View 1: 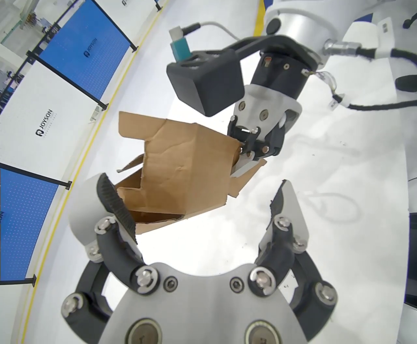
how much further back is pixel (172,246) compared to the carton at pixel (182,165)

About 9.4 inches further away.

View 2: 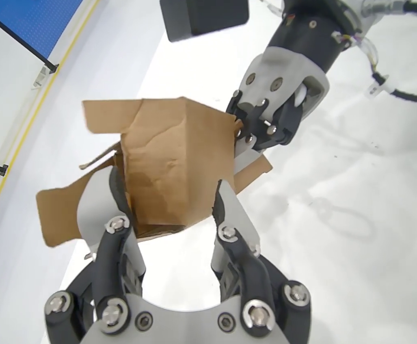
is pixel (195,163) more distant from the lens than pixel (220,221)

yes

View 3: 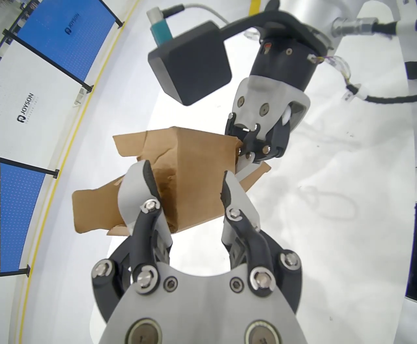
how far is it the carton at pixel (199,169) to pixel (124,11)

That's roughly 155.7 inches.

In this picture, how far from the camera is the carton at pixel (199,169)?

The camera is 5.3 inches from the carton at pixel (199,169).

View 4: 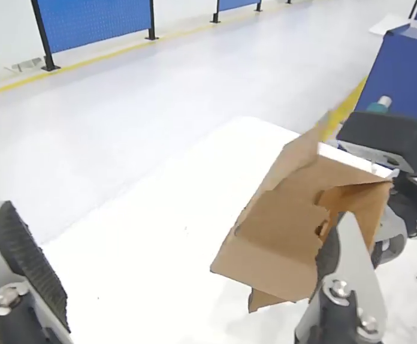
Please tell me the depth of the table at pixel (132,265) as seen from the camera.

Approximately 16.5 inches.

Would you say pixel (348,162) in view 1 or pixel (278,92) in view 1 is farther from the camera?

Pixel (348,162) in view 1 is the farther one.

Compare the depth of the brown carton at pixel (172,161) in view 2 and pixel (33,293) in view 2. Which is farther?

That would be pixel (33,293) in view 2.

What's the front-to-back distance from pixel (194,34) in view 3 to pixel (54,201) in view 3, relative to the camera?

by 72.3 inches

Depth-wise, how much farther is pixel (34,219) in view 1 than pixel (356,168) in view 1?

That's about 63.4 inches.

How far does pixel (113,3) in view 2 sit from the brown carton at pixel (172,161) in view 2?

125.3 inches or so.

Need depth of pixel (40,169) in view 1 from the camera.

75.3 inches, roughly.

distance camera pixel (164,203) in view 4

Approximately 20.8 inches.

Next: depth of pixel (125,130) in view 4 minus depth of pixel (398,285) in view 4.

60.2 inches more distance.

